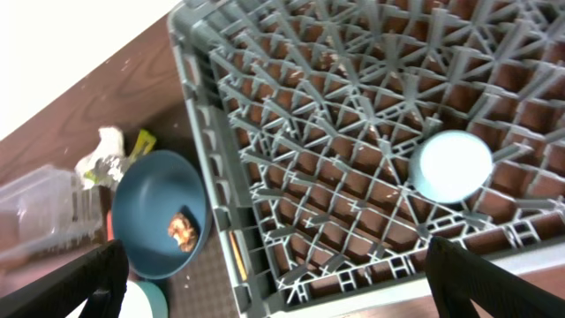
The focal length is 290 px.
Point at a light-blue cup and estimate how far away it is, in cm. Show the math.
Location: (452, 159)
Endpoints: (426, 141), (474, 190)
Apparent size = √((474 - 426)² + (190 - 141)²) = 69 px
Real size ≈ 5.9 cm
Distance = focal length · real size / apparent size = 290 · 5.9 / 69 = 24.8 cm
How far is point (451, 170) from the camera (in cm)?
25.5
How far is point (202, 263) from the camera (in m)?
0.466
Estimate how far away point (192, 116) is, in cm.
39.5
